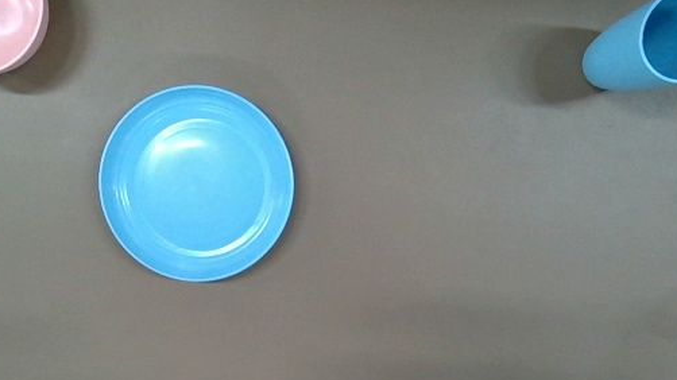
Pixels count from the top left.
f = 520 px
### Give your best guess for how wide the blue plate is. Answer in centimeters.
Around 20.1 centimetres

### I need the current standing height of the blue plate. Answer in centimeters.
Around 1.8 centimetres

